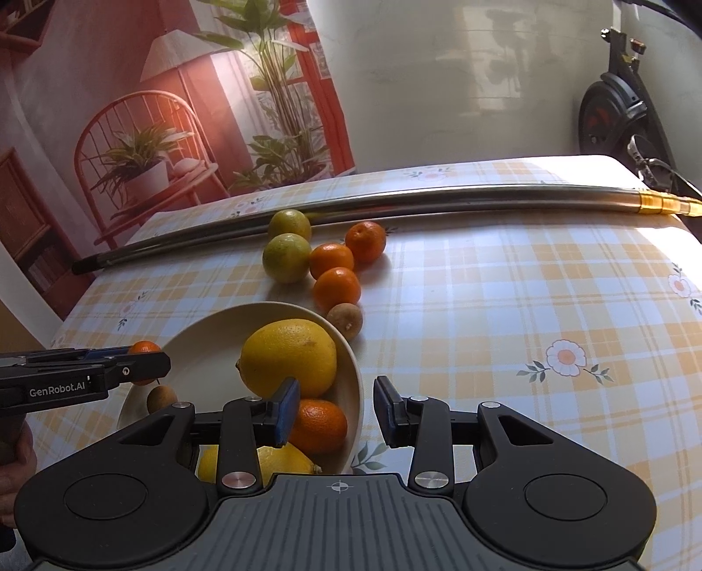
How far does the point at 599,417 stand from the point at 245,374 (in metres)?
0.230

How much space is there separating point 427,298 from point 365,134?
49.72 inches

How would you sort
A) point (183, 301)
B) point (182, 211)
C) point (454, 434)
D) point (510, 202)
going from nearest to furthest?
point (454, 434), point (510, 202), point (183, 301), point (182, 211)

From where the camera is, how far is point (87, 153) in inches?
26.02

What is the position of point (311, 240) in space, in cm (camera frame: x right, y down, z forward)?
(-2.9, -7.6, 36.5)

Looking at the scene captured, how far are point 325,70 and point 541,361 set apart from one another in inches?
45.63

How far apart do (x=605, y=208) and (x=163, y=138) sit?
3.435 feet

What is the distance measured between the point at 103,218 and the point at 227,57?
2.048 feet

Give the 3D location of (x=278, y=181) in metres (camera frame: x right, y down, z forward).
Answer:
(-0.208, -0.441, 1.078)

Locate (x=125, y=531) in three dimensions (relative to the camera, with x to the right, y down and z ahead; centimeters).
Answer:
(-3.6, 3.8, 3.7)

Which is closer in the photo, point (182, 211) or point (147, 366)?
point (147, 366)

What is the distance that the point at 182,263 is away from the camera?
0.418 meters

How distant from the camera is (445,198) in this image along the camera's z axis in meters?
0.318

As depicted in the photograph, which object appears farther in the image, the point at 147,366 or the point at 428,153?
the point at 428,153

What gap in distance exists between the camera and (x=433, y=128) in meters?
1.209

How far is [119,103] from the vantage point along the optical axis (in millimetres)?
644

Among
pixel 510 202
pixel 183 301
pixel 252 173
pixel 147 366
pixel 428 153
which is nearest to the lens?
pixel 147 366

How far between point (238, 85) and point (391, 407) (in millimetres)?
1073

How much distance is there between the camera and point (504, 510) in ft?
0.148

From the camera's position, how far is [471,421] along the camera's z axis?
8.5 cm

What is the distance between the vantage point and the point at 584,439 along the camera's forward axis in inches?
5.67

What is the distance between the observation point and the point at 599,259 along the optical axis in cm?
23.0
